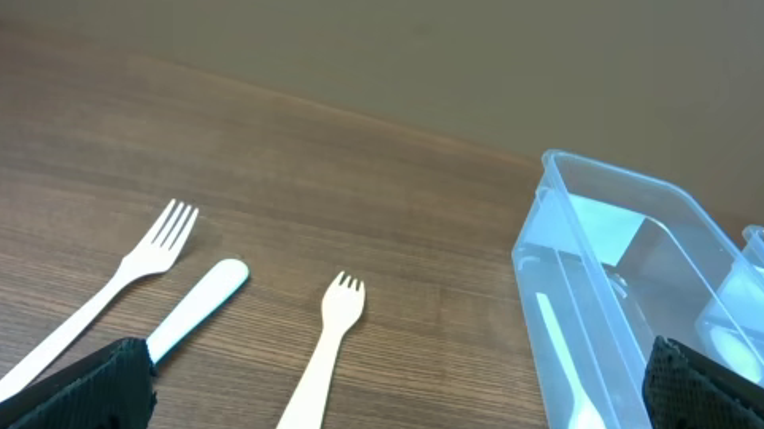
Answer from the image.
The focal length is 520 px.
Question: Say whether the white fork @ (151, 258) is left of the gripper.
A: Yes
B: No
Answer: A

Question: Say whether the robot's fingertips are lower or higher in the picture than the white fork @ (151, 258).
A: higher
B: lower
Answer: B

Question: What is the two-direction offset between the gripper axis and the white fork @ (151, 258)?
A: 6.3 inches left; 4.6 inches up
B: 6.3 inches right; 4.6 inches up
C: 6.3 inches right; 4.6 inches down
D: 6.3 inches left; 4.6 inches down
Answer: D

